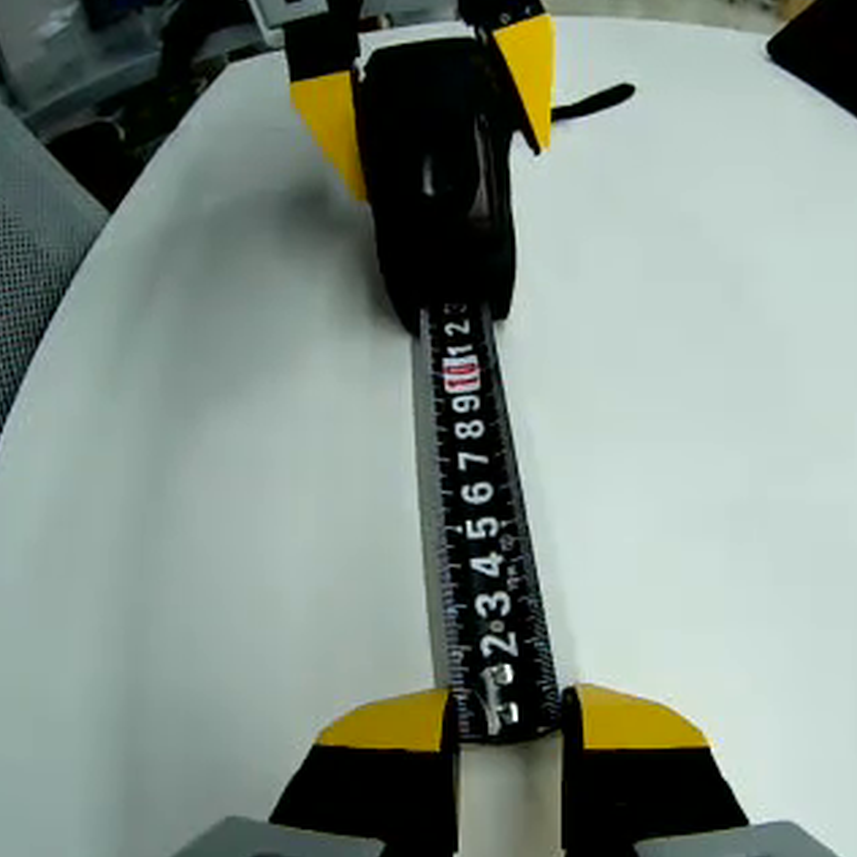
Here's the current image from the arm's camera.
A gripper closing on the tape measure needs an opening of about 2.4 centimetres.
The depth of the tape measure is 11.4 centimetres.
